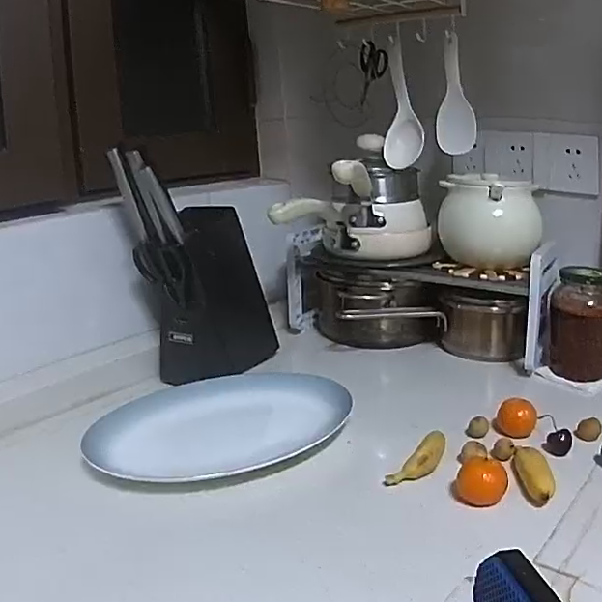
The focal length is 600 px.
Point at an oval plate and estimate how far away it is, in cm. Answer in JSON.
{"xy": [238, 423], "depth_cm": 68.4}
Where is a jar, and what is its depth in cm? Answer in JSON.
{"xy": [582, 306], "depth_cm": 67.7}
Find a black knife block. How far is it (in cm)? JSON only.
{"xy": [222, 332], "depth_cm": 78.8}
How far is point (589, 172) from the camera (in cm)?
72.8
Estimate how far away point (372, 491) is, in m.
0.54
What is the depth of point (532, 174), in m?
0.80
